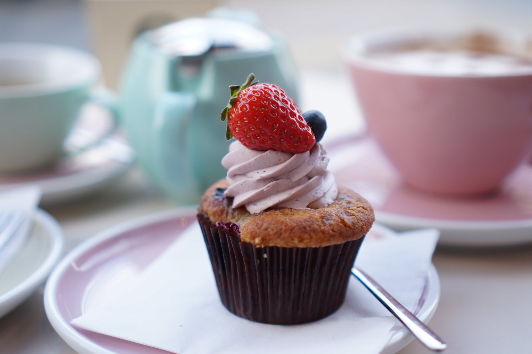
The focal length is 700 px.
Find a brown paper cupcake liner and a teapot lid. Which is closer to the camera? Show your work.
Brown paper cupcake liner: pixel (279, 276), depth ≈ 29.8 cm
Teapot lid: pixel (208, 37), depth ≈ 38.5 cm
Depths: 29.8 < 38.5
Answer: brown paper cupcake liner
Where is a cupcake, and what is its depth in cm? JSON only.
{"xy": [280, 213], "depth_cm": 29.4}
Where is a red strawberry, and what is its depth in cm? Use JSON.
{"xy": [266, 119], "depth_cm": 28.3}
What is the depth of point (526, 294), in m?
0.318
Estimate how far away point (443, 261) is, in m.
0.347
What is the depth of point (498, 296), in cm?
31.7
